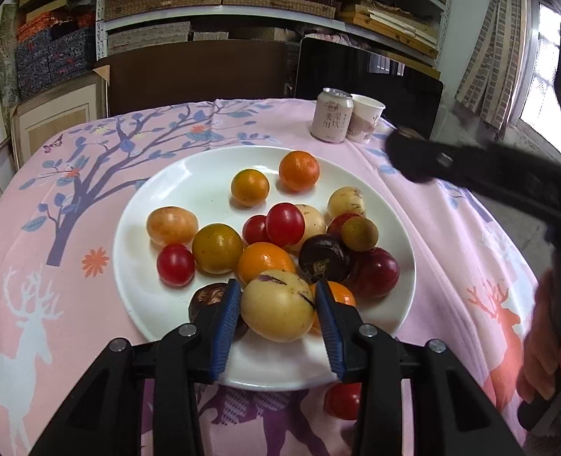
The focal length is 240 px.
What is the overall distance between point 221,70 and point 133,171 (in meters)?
0.860

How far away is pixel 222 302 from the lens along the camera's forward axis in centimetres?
9.9

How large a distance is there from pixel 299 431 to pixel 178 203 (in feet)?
0.732

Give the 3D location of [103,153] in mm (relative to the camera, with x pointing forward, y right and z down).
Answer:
(292, -287, -121)

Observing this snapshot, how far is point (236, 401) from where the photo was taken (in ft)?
0.404

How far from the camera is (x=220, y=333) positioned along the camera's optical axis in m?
0.078

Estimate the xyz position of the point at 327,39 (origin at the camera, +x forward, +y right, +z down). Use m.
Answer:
(0.887, 0.235, -0.930)

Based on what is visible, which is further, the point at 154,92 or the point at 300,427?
the point at 154,92

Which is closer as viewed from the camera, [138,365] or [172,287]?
[138,365]

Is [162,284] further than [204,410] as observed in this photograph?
Yes

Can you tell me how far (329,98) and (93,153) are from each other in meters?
0.408

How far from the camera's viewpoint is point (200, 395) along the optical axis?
0.121 metres

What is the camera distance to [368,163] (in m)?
0.364

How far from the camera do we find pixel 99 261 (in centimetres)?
17.3

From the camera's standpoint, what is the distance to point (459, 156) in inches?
3.13

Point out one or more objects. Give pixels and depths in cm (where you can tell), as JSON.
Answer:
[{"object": "white plate", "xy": [172, 189], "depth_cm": 22.0}, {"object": "pale yellow round fruit", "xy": [278, 305], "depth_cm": 10.8}, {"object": "pink printed tablecloth", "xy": [49, 282]}, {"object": "paper cup", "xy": [366, 118], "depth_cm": 38.4}, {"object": "red tomato", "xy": [344, 399], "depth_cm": 11.4}, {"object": "drink can", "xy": [331, 115], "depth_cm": 36.5}]

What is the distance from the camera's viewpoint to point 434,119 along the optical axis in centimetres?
120.7

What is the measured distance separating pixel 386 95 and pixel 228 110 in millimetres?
1019
